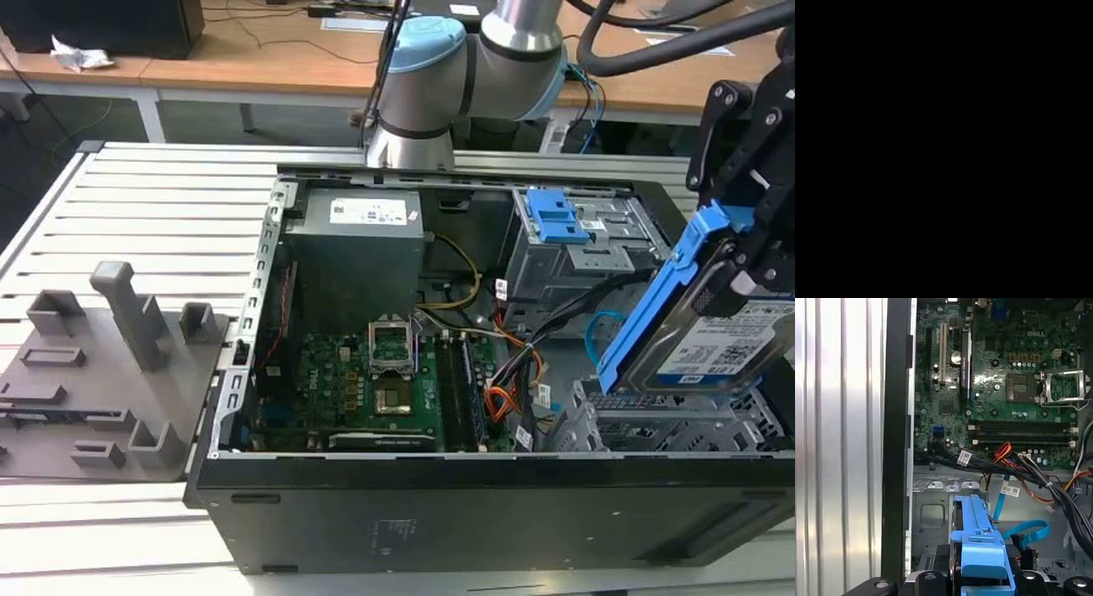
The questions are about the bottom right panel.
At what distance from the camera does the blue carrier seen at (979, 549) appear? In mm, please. Close to 113 mm.
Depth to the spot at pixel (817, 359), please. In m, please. 0.440 m or so.
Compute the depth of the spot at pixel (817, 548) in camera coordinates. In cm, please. Close to 43.4 cm.
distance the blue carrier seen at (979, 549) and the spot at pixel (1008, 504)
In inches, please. I'd say 12.8 in.
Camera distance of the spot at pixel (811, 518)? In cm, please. Depth: 43.5 cm.
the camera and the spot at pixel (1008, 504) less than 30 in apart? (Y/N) Y
